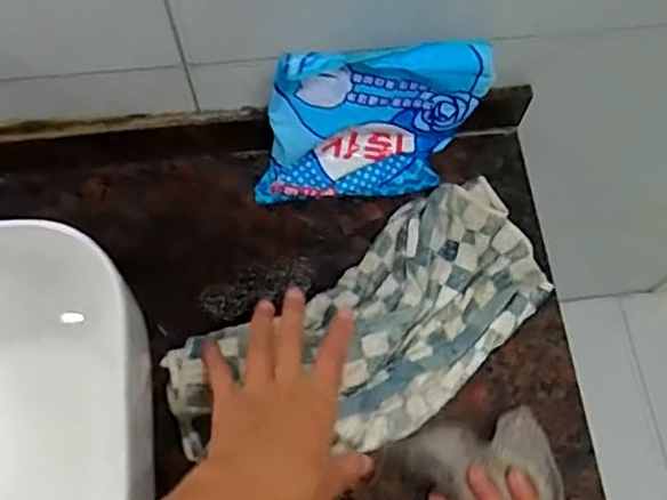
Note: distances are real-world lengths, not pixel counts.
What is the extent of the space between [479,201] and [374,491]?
0.254 metres

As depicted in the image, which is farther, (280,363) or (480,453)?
(480,453)

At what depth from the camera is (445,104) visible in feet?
1.694

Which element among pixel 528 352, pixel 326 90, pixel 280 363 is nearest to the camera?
pixel 280 363

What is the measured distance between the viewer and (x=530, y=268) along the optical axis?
564 mm

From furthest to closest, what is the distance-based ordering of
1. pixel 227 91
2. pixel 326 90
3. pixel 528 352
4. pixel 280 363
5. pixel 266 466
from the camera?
pixel 227 91 → pixel 528 352 → pixel 326 90 → pixel 280 363 → pixel 266 466

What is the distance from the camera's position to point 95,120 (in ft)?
1.842

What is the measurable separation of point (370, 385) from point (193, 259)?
0.200 meters

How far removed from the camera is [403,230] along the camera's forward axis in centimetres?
57.3

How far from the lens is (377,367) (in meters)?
0.525

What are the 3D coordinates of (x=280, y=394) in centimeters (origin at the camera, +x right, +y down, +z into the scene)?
(-3.4, 9.2, 41.9)

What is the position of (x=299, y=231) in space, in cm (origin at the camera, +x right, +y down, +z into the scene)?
(-3.0, -1.7, 59.0)

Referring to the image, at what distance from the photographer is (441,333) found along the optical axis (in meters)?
0.544

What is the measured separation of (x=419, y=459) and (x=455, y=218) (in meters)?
0.199

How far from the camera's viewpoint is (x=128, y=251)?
603 millimetres

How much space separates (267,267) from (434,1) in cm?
36.6

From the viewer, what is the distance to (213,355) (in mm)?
464

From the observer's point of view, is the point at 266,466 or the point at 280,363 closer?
the point at 266,466

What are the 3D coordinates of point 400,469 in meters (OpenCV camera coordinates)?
(0.052, 0.170, 0.513)

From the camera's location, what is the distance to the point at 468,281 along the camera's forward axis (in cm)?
55.7

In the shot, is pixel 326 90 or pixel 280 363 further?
pixel 326 90

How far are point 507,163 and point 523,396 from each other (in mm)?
221

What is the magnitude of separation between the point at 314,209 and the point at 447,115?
0.481 feet
